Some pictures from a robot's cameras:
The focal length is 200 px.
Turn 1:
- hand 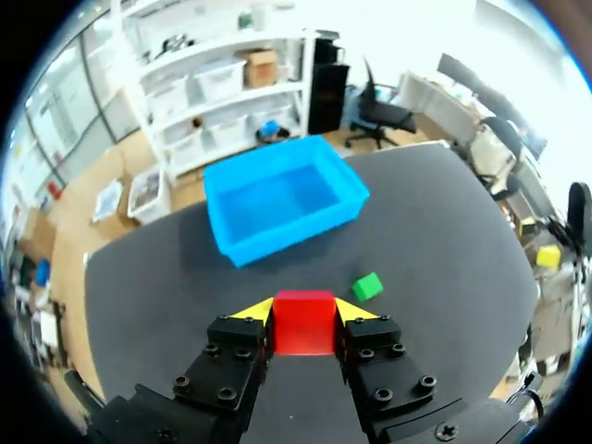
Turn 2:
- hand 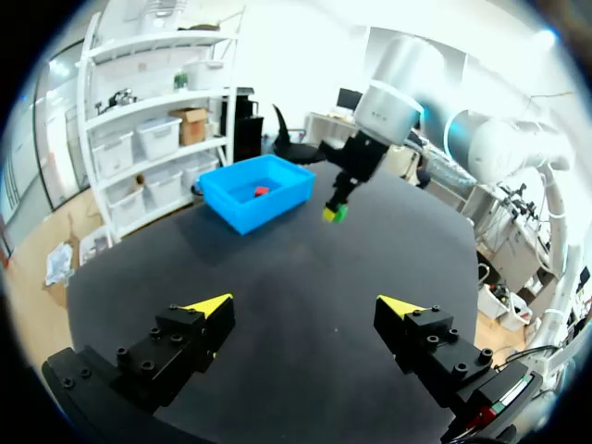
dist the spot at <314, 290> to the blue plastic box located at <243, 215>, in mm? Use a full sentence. Measured point to point, the spot at <314, 290> and the blue plastic box located at <243, 215> are 182 mm apart.
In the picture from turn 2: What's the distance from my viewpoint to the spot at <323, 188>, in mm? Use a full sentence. Measured from the camera, the spot at <323, 188> is 581 mm away.
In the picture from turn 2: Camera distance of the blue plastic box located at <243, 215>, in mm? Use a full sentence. The z-distance from the camera to the blue plastic box located at <243, 215> is 345 mm.
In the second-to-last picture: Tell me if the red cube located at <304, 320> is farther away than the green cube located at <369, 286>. No
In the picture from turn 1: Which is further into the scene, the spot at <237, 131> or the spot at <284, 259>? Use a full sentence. Depth comparison of the spot at <237, 131> and the spot at <284, 259>: the farther is the spot at <237, 131>.
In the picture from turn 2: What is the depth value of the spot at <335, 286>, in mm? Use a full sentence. The camera's distance to the spot at <335, 286> comes out to 315 mm.
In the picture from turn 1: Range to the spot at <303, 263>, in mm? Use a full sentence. The estimated depth of the spot at <303, 263> from the camera is 296 mm.
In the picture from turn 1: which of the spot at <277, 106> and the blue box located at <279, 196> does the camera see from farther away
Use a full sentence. Of the spot at <277, 106> and the blue box located at <279, 196>, the more distant from the viewpoint is the spot at <277, 106>.
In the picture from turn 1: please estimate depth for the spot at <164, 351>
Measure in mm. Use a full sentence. The camera sees the spot at <164, 351> at a depth of 195 mm.
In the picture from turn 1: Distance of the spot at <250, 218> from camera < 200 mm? No
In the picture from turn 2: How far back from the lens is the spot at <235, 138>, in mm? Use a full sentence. The depth of the spot at <235, 138> is 1572 mm.
